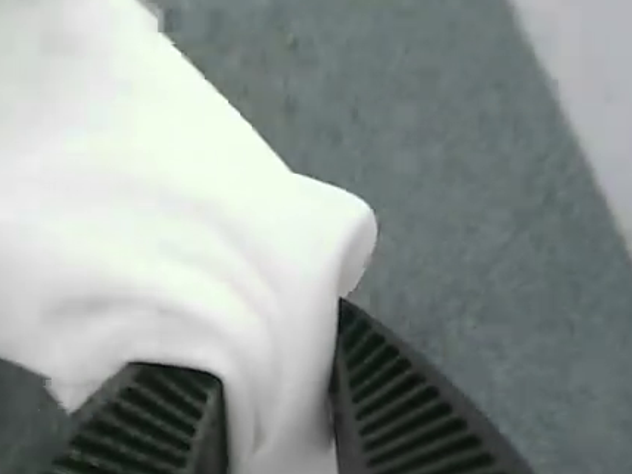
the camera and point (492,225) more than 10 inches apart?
Yes.
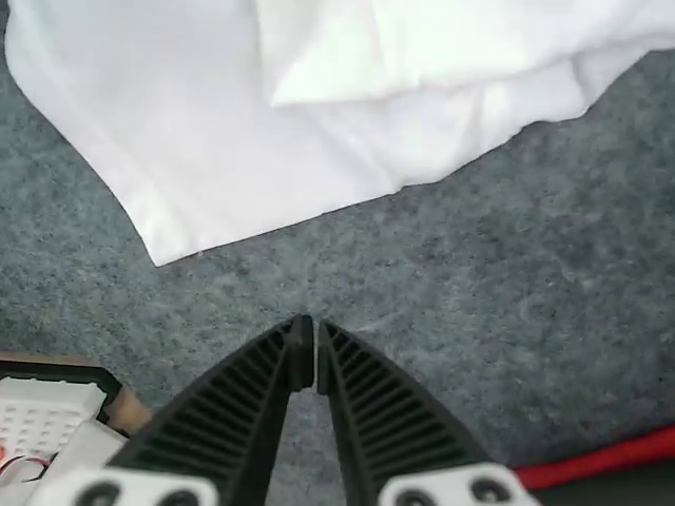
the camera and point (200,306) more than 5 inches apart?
Yes.
